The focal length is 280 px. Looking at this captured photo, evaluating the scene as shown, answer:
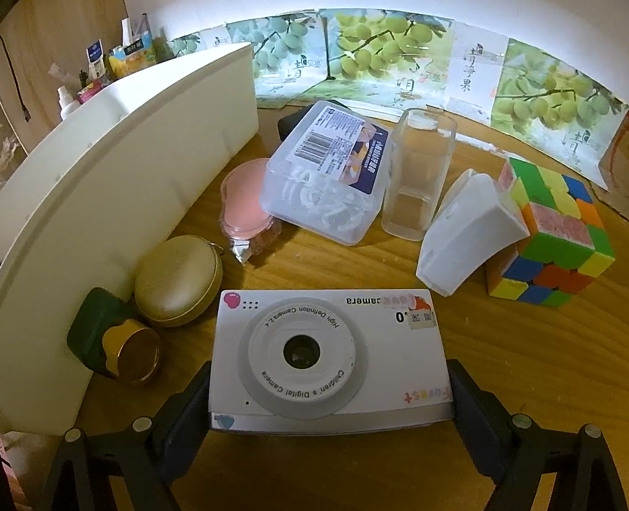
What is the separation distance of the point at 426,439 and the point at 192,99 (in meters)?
0.23

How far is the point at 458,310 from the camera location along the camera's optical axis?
0.417ft

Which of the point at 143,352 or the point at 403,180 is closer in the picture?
the point at 143,352

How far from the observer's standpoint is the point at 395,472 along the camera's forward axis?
8.7cm

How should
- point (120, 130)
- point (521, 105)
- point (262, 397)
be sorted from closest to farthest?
point (262, 397) < point (120, 130) < point (521, 105)

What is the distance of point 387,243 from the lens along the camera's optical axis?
0.16m

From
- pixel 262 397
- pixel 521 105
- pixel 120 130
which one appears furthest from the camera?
pixel 521 105

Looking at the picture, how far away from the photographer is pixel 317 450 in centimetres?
9.7

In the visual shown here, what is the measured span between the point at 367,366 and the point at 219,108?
0.634 ft

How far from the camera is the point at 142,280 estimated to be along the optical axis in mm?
138

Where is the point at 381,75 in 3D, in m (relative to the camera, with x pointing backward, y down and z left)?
(-0.295, -0.228, -0.078)

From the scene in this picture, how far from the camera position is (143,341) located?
110 mm

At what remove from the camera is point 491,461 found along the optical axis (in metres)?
0.05

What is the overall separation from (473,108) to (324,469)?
1.185ft

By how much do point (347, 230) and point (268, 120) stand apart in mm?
182

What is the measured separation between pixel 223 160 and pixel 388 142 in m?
0.13

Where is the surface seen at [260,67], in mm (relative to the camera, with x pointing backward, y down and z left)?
(-353, -287, 86)

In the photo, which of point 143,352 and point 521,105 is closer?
point 143,352

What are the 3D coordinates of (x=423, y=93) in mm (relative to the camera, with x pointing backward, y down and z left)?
(-284, -200, -126)

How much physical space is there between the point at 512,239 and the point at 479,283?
0.05 meters

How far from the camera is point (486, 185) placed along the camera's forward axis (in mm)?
103

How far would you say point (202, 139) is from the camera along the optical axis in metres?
0.18
